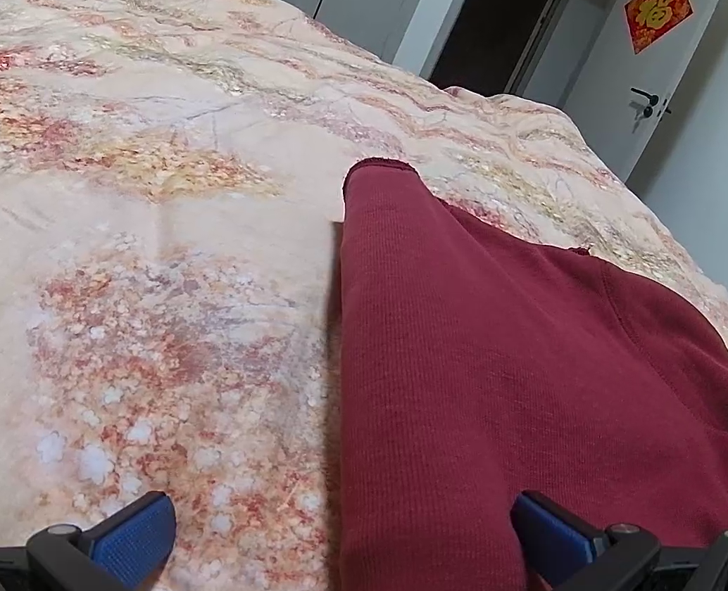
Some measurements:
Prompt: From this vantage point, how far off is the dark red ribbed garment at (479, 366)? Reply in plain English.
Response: About 16.6 cm.

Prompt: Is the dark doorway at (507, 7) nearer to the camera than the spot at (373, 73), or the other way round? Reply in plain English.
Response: Going with the spot at (373, 73).

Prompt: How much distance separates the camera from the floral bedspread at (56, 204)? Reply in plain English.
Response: Estimated at 22.6 cm.

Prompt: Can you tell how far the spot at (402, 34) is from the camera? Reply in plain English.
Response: Maybe 264.5 cm.

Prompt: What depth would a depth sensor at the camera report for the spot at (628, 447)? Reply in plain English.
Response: It's about 17.2 cm away.

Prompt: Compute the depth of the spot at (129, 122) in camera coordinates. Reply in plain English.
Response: 35.4 cm, roughly.

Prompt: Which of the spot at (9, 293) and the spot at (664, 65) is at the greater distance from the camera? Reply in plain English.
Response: It would be the spot at (664, 65).

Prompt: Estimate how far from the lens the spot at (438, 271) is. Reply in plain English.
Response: Maybe 19.8 cm.

